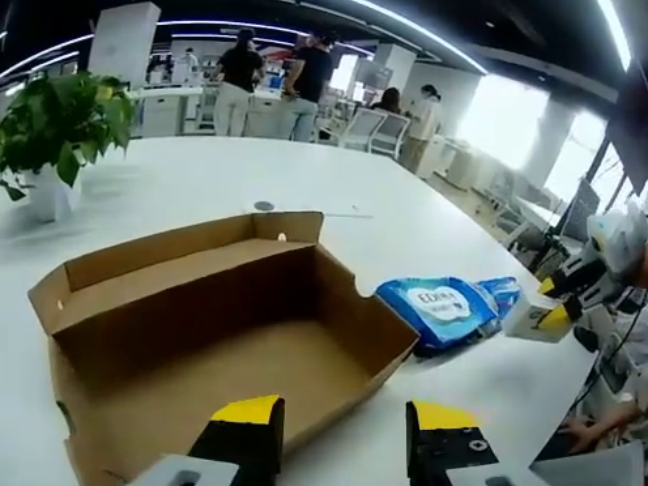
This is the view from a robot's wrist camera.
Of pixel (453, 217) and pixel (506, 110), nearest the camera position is pixel (453, 217).
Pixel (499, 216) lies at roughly 213 centimeters from the camera.
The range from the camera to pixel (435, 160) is 359 centimeters.
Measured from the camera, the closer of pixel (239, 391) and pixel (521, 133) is pixel (239, 391).
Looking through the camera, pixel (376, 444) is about 21 centimeters away.
